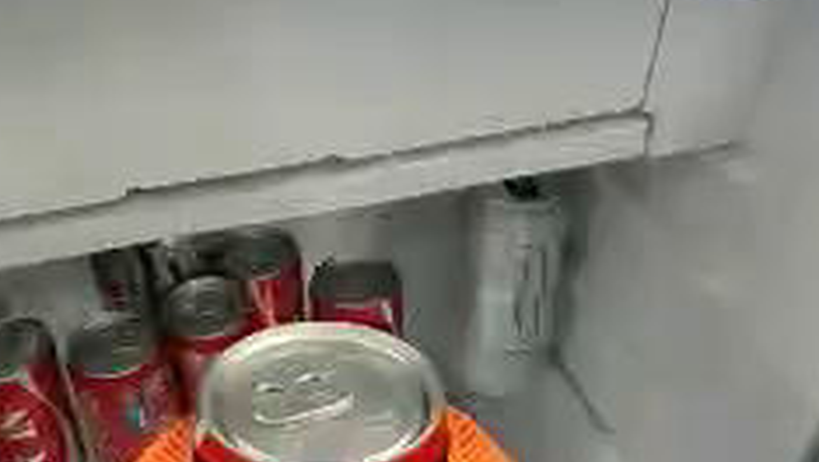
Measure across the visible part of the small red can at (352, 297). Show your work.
Physical size ≈ 5.2 cm
Opposite edges: (313, 297), (400, 297)
Size in pixels = 400 − 313 = 87 px
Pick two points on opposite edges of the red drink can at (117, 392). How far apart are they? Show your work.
Physical size ≈ 5.4 cm
Opposite edges: (79, 403), (174, 378)
Size in pixels = √((174 − 79)² + (403 − 378)²) = 98 px
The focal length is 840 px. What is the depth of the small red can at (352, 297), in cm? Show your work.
Distance = focal length × physical size ÷ size in pixels = 840 × 5.2 ÷ 87 = 50.2 cm
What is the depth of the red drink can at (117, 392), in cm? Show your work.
Distance = focal length × physical size ÷ size in pixels = 840 × 5.4 ÷ 98 = 46.3 cm
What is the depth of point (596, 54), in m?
0.31
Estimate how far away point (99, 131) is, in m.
0.28
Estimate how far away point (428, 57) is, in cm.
29.4
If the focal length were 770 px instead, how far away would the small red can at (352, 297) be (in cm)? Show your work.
Distance = focal length × physical size ÷ size in pixels = 770 × 5.2 ÷ 87 = 46.0 cm
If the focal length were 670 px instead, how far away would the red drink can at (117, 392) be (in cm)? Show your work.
Distance = focal length × physical size ÷ size in pixels = 670 × 5.4 ÷ 98 = 36.9 cm
